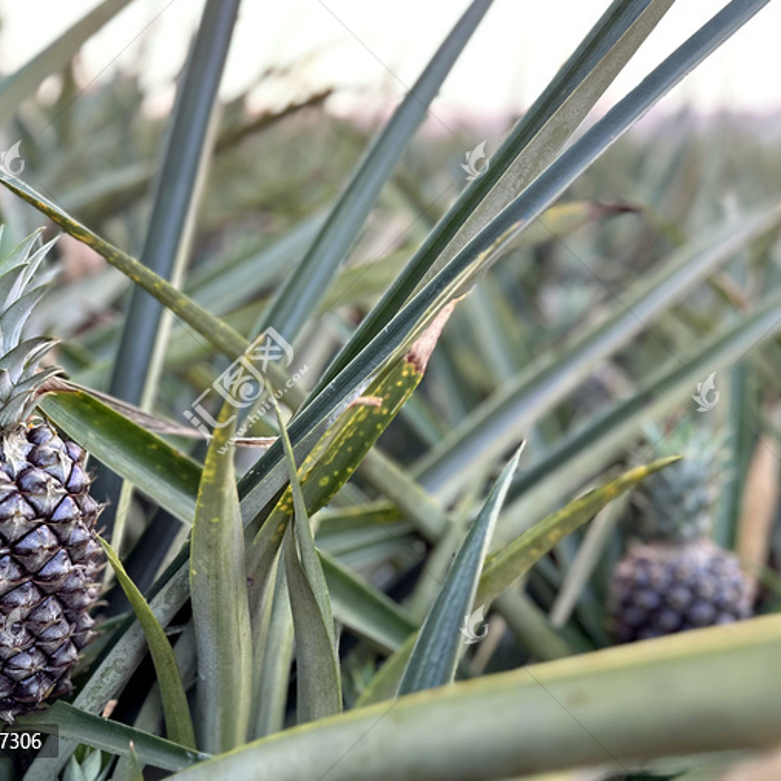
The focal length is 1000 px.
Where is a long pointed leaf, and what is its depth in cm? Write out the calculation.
Location: (456, 598)
Endpoints: (419, 690), (524, 443)
Apparent size = √((524 - 419)² + (690 - 443)²) = 268 px
Actual size ≈ 14.1 cm
Distance = focal length × actual size / apparent size = 1000 × 14.1 / 268 = 52.6 cm
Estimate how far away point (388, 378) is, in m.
0.58
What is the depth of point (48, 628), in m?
0.60
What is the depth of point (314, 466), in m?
0.59
